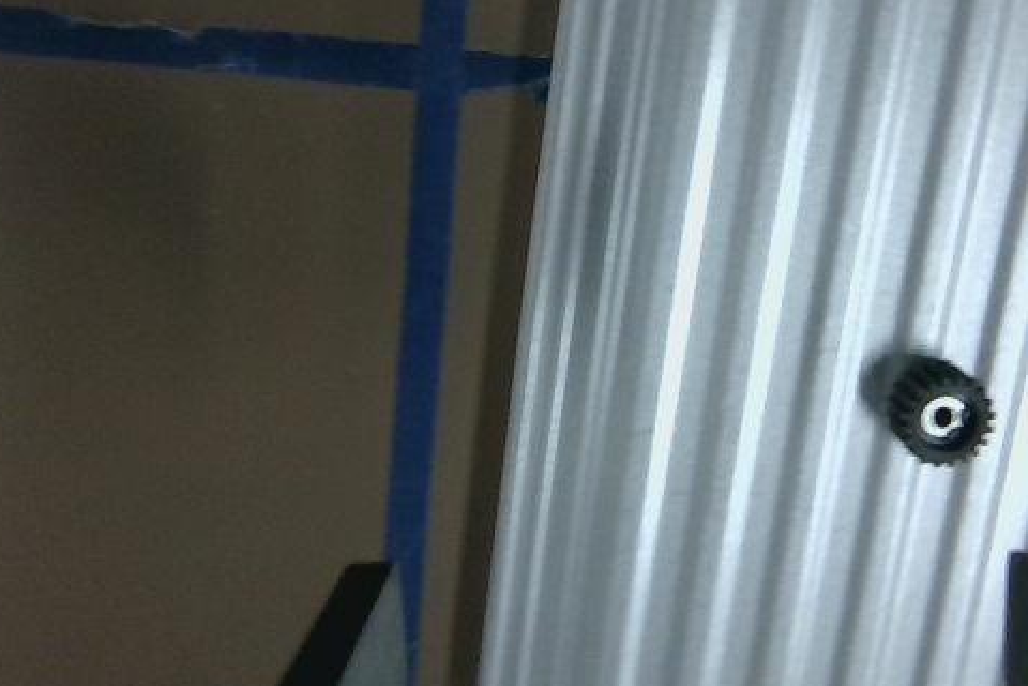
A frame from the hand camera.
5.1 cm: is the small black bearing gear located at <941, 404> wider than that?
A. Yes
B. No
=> B
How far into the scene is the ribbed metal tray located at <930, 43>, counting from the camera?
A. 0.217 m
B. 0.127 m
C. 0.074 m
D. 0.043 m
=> A
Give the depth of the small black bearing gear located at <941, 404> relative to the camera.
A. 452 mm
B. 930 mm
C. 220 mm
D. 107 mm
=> C
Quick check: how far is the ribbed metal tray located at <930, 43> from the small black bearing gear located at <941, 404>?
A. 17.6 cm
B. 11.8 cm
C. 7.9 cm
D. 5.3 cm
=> C
